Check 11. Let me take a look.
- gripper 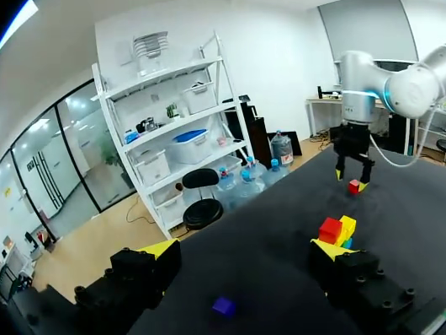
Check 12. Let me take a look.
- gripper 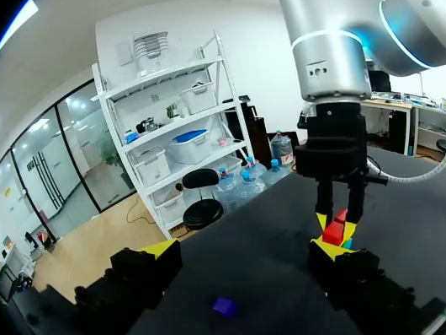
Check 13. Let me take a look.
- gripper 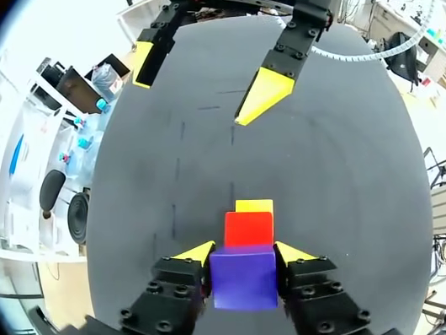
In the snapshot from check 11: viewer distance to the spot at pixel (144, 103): 1.6 m
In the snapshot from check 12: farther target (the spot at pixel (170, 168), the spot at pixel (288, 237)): the spot at pixel (170, 168)
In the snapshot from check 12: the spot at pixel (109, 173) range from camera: 2.7 m
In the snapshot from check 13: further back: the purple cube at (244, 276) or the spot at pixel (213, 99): the spot at pixel (213, 99)
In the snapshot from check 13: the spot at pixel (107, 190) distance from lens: 0.3 m
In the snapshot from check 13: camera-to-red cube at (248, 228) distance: 0.1 m
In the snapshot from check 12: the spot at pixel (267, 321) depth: 0.2 m
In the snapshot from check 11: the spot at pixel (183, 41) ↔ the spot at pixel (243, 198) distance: 1.8 m
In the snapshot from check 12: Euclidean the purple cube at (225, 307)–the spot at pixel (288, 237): 0.2 m
